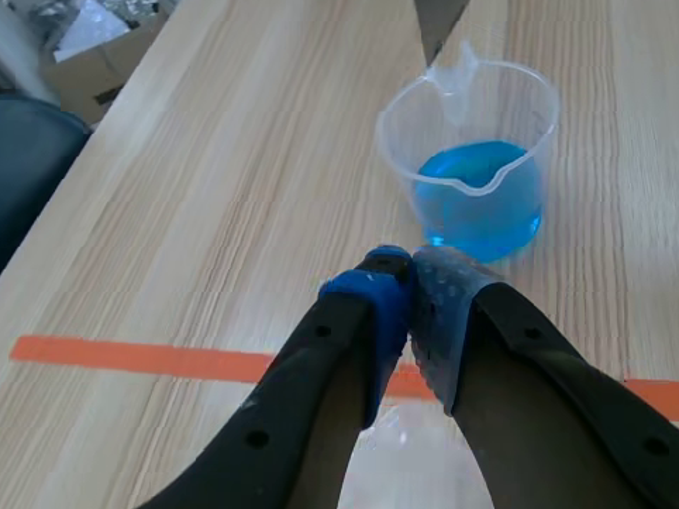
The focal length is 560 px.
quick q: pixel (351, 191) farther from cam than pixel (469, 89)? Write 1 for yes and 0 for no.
1
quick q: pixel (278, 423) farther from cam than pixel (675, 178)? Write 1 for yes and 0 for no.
0
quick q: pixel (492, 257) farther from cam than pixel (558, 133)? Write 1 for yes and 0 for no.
0
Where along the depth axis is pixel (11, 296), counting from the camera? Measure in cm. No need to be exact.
46 cm
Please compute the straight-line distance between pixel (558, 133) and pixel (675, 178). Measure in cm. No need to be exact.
8 cm
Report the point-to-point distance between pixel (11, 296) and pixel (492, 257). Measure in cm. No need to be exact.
38 cm
